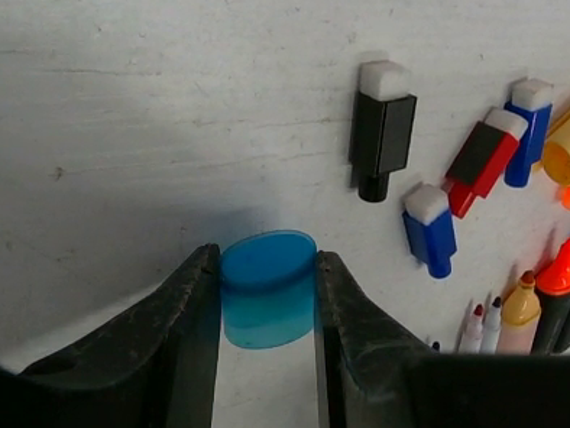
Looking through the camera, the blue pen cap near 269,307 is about 6 inches away.
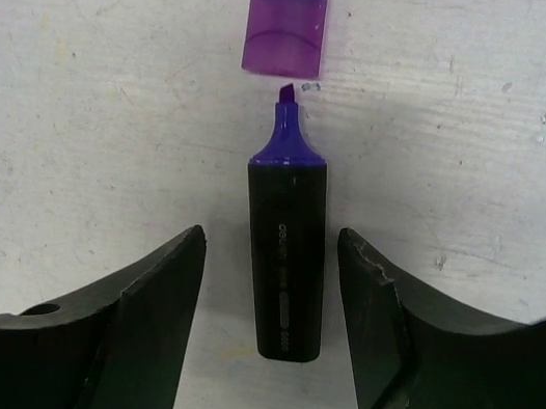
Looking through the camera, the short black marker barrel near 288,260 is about 5 inches away.
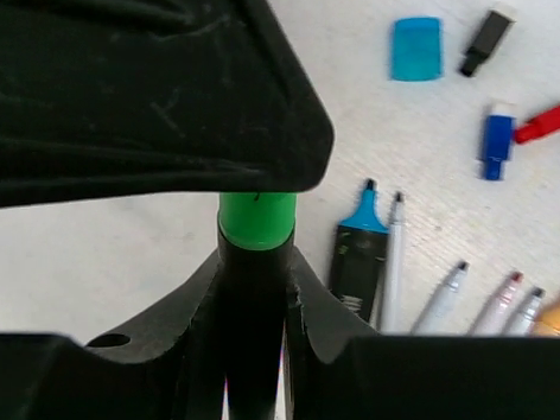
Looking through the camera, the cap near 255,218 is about 4 inches away.
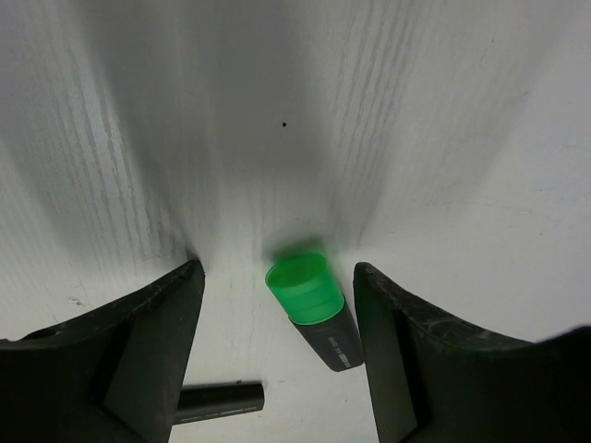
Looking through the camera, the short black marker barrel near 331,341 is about 7 inches away.
